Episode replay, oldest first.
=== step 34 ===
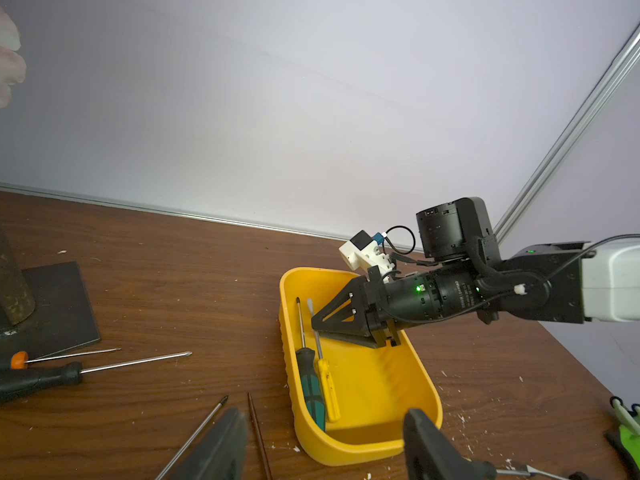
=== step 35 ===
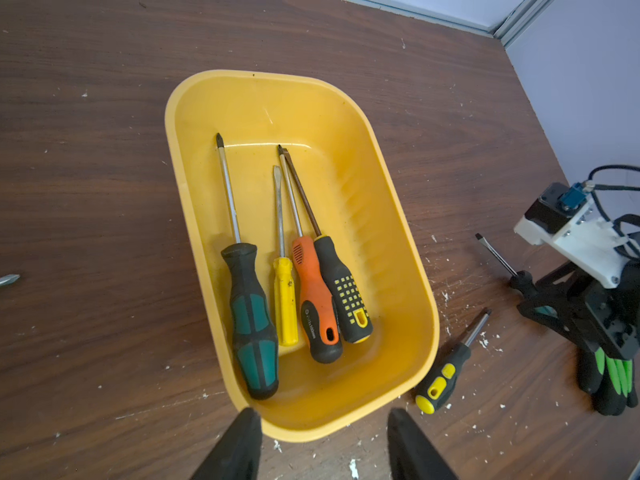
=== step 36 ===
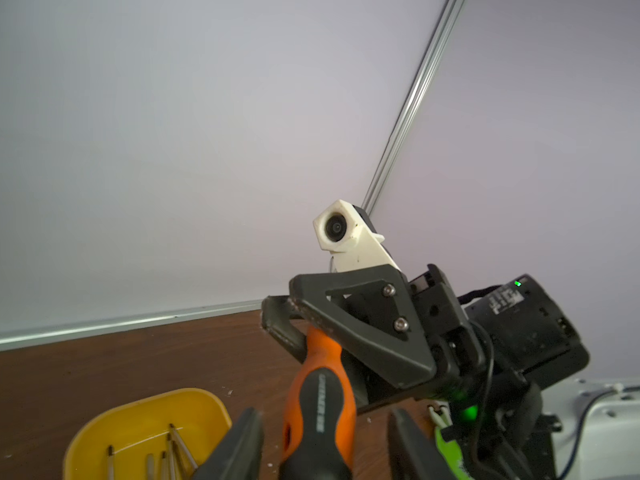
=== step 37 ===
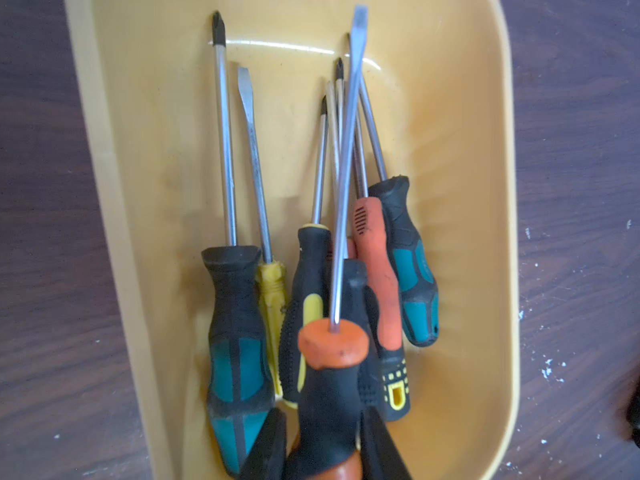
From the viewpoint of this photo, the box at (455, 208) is 16.5 cm away.
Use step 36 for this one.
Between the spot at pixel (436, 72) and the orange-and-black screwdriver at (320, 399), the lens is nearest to the orange-and-black screwdriver at (320, 399).
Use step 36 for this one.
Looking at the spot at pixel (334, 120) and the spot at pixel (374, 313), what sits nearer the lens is the spot at pixel (374, 313).
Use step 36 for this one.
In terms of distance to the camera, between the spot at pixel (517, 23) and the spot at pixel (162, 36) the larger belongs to the spot at pixel (517, 23).
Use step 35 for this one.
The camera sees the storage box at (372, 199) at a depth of 25.2 cm.
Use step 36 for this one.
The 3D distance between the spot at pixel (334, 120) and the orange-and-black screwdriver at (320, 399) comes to 61.7 cm.
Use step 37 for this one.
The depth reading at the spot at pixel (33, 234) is 12.1 cm.
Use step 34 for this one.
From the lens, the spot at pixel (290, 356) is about 27.7 cm away.
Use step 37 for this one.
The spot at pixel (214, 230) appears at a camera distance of 14.5 cm.
